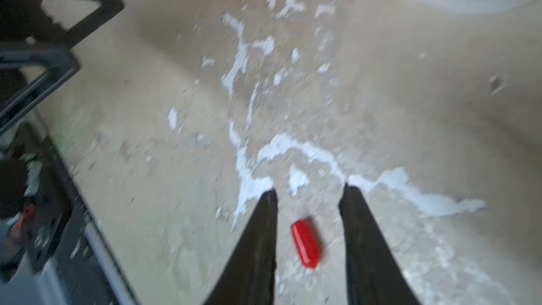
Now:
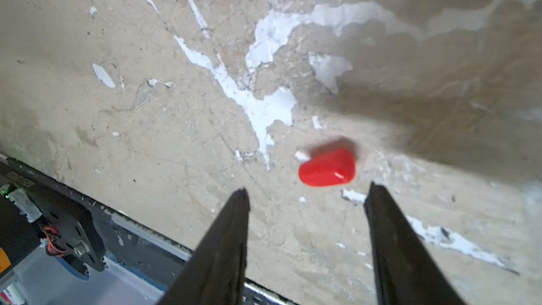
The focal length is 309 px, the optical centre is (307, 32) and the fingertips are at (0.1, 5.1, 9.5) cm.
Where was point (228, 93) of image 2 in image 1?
[237, 166]
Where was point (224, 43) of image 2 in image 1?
[253, 137]
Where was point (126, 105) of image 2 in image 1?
[171, 142]
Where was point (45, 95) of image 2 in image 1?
[123, 109]
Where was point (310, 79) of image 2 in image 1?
[285, 180]
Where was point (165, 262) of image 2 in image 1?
[96, 289]
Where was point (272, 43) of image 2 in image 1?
[277, 150]
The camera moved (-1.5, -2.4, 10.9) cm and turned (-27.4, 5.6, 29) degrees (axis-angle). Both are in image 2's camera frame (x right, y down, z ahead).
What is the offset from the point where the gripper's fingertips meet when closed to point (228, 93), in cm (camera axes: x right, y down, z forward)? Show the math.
In image 1: (237, 166)
Lens distortion: small, but non-square pixels can throw off triangulation
Estimated depth ≈ 13.7 cm
Right of the camera = (x - centre x) * depth / focal length = (228 - 307) * 13.7 / 309 = -3.5 cm
Down from the camera = (y - centre y) * depth / focal length = (93 - 32) * 13.7 / 309 = 2.7 cm
Offset = (right, down, depth) - fingertips = (-3.5, 2.7, 13.7) - (0.1, 5.1, 9.5) = (-3.6, -2.4, 4.2) cm
If I closed now, would that point be between the fingertips? no
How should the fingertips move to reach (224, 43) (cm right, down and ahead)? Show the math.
In image 1: (253, 137)
Lens distortion: small, but non-square pixels can throw off triangulation
Estimated depth ≈ 12.7 cm
Right of the camera = (x - centre x) * depth / focal length = (224 - 307) * 12.7 / 309 = -3.4 cm
Down from the camera = (y - centre y) * depth / focal length = (43 - 32) * 12.7 / 309 = 0.5 cm
Offset = (right, down, depth) - fingertips = (-3.4, 0.5, 12.7) - (0.1, 5.1, 9.5) = (-3.5, -4.6, 3.2) cm
If I closed now, would that point be between the fingertips? no
